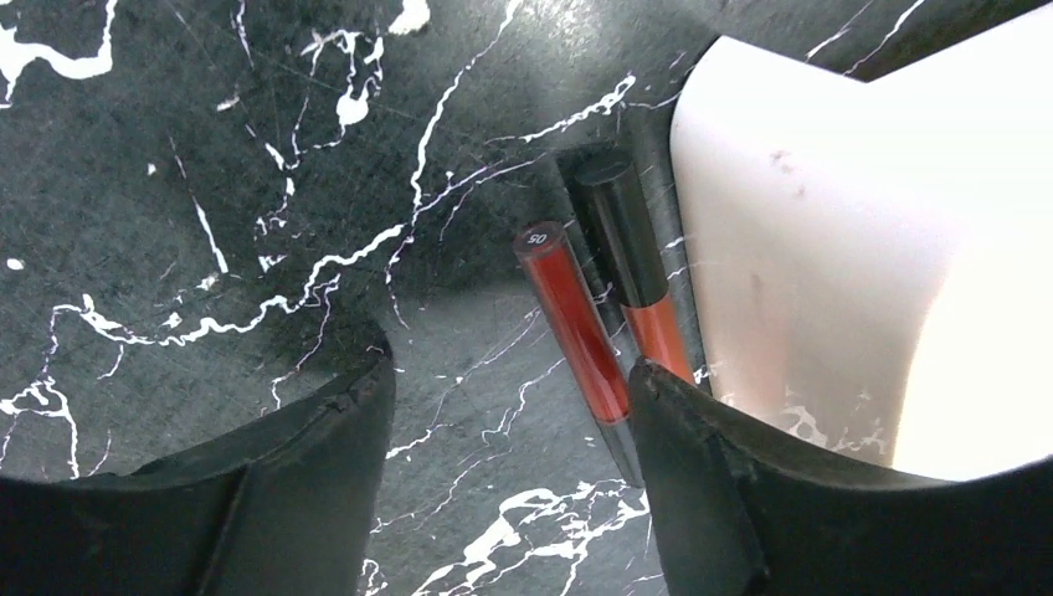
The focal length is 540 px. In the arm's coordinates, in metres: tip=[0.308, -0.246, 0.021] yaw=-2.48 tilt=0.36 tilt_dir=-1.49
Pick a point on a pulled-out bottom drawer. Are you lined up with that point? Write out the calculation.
Pulled-out bottom drawer: pixel (820, 248)
Where the gripper would land: (504, 353)
Gap right in the image ≈ 0.040 m
Gap up in the image ≈ 0.059 m
Image right, in the arm's axes = (cos(yaw), sin(yaw)) = (cos(-2.48), sin(-2.48)) = (-0.789, -0.614)
Image up, in the arm's axes = (-sin(yaw), cos(yaw)) = (0.614, -0.789)
Move = gap right × image right + gap up × image up = 0.040 × (-0.789, -0.614) + 0.059 × (0.614, -0.789) = (0.005, -0.071) m
Target = tip + move = (0.308, -0.246) + (0.005, -0.071) = (0.313, -0.317) m
Distance to move = √(0.005² + (-0.071)²) = 0.071 m
Lined up (within 0.02 m)? 0.071 ≥ 0.02, so no
